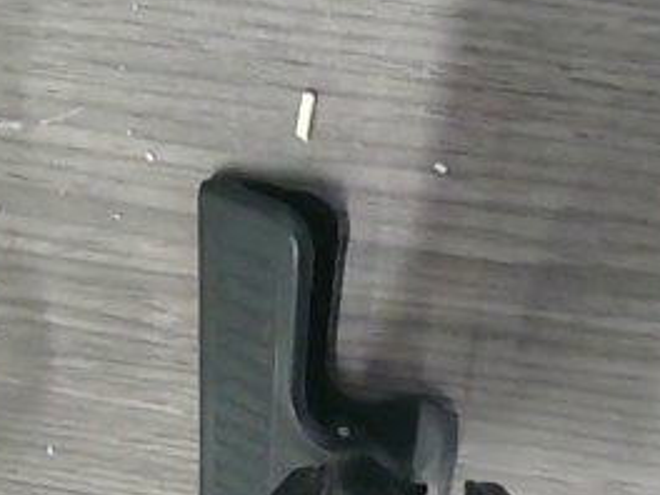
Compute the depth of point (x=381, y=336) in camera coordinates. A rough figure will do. Approximately 159mm
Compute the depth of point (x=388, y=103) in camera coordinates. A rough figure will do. Approximately 143mm
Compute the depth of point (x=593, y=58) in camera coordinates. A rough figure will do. Approximately 134mm
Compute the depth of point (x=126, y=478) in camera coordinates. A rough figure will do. Approximately 183mm
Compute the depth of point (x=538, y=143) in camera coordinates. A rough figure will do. Approximately 140mm
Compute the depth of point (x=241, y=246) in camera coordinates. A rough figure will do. Approximately 150mm
